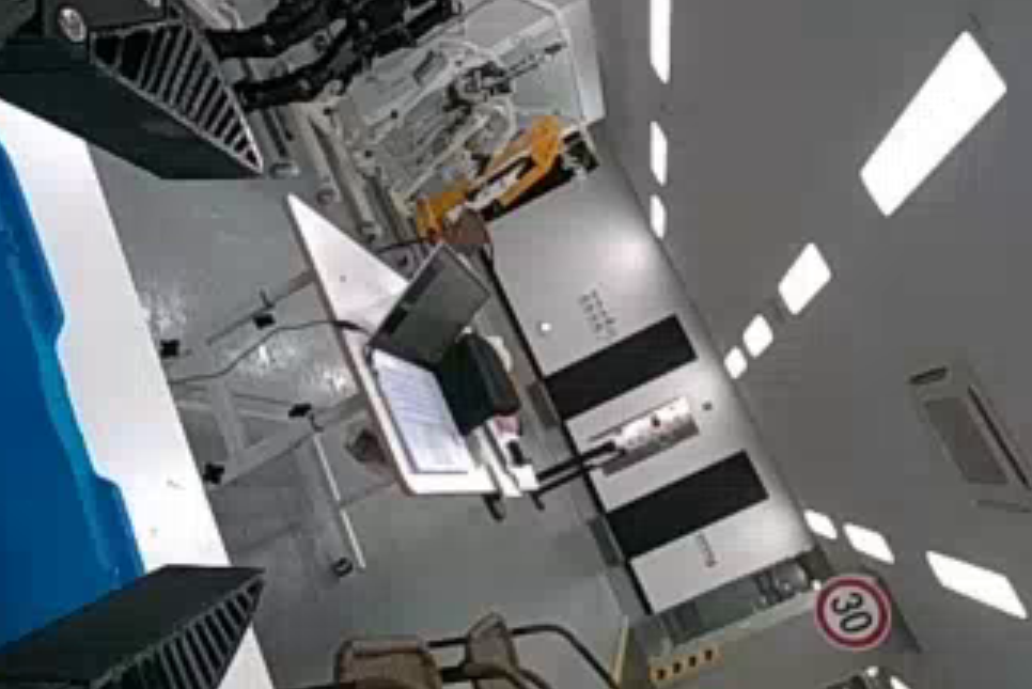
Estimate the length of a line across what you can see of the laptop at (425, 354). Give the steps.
True size ≈ 38.3 cm
Endpoints: (415, 465), (436, 248)
Size in pixels = √((436 − 415)² + (465 − 248)²) = 218 px
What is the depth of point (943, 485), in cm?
459.0
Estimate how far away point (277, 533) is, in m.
2.062
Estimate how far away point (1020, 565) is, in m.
4.060
